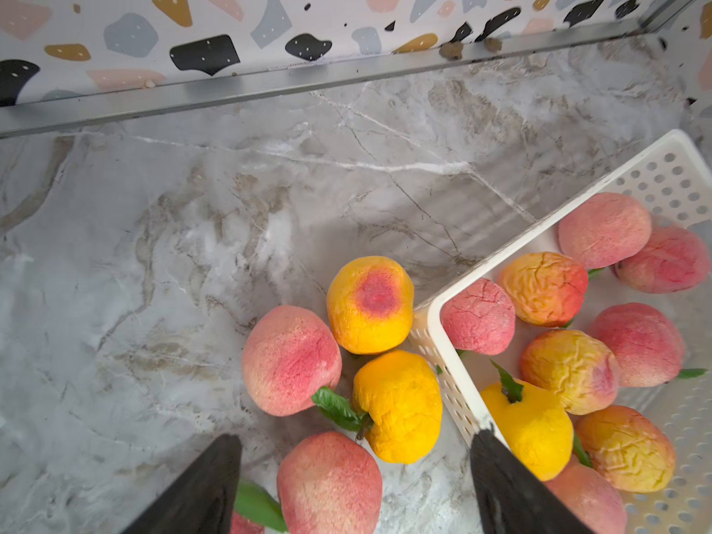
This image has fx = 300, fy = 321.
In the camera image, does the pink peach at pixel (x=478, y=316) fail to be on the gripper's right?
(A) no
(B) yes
A

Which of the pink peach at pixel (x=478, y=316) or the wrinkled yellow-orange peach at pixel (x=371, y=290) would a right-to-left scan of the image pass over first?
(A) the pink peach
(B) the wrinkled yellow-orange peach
A

